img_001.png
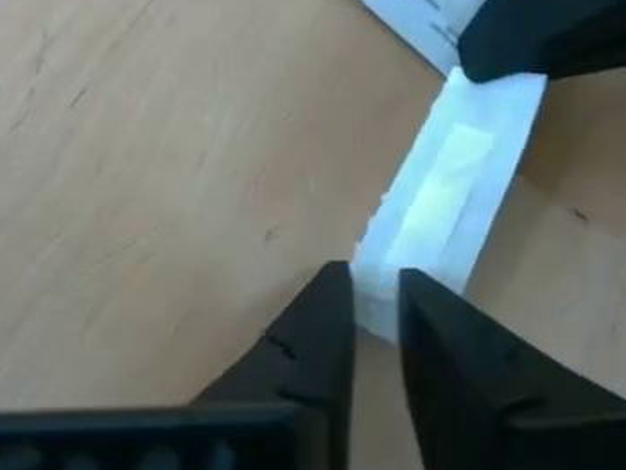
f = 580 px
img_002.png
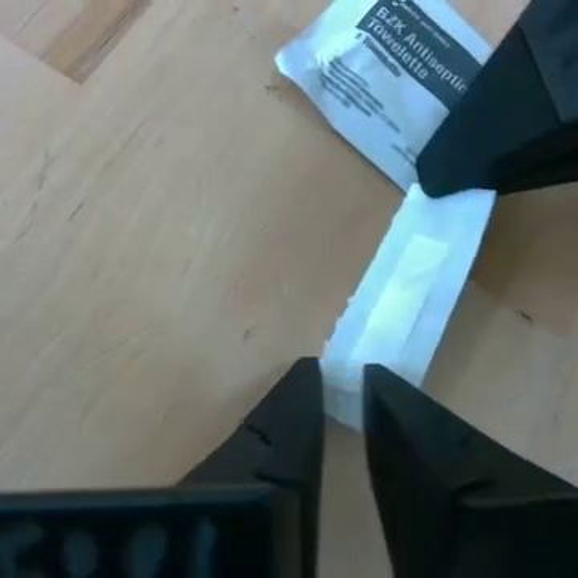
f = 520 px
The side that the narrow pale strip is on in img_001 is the right.
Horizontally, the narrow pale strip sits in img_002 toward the right.
